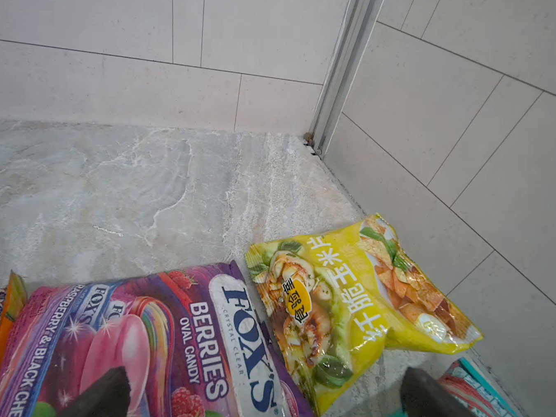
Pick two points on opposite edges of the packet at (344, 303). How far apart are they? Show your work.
Actual size ≈ 12.6 cm
Edges: (275, 335), (419, 269)
Size in the image = √((419 − 275)² + (335 − 269)²) = 158 px
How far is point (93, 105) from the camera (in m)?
0.376
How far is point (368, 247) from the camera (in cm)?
21.9
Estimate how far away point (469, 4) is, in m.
0.282
